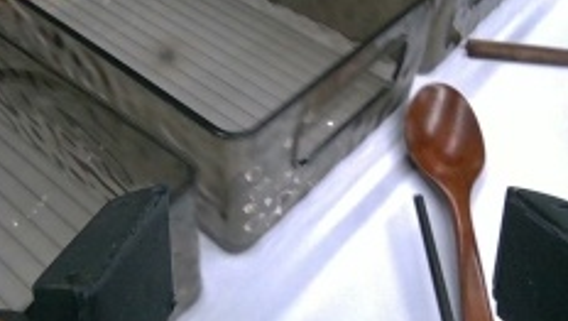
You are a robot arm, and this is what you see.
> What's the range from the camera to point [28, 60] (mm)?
Roughly 207 millimetres from the viewpoint.
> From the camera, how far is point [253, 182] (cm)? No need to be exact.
21 centimetres from the camera.
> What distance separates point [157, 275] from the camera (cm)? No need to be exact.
The camera is 9 centimetres from point [157, 275].
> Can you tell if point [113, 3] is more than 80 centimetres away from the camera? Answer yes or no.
no
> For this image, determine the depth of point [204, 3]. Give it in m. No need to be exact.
Somewhere near 0.36 metres.
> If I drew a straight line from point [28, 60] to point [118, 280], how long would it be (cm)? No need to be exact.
My estimate is 16 centimetres.
